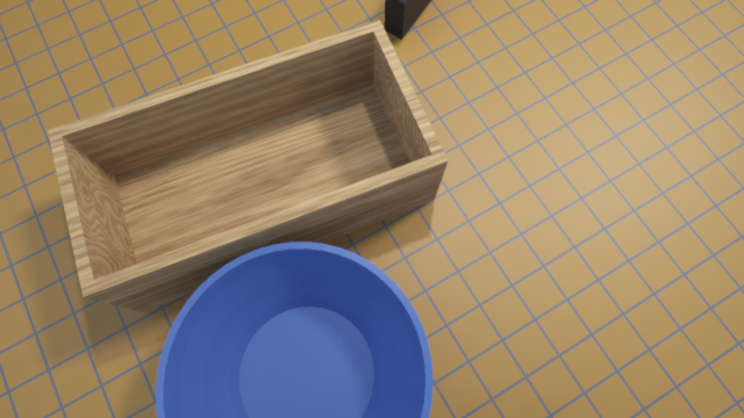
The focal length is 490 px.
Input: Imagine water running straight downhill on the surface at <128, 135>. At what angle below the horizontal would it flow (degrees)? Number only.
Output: 90
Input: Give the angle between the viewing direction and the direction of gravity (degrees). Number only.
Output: 18
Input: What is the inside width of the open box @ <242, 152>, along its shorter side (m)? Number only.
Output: 0.089
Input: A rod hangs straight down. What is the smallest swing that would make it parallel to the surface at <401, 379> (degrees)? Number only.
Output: 31
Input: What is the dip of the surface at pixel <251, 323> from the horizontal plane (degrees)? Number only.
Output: 55
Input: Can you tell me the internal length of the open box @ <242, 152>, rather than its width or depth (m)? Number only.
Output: 0.192
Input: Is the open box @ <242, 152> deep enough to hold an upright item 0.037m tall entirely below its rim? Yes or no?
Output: Yes.
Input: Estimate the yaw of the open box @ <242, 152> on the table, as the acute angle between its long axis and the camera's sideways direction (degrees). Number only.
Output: 22
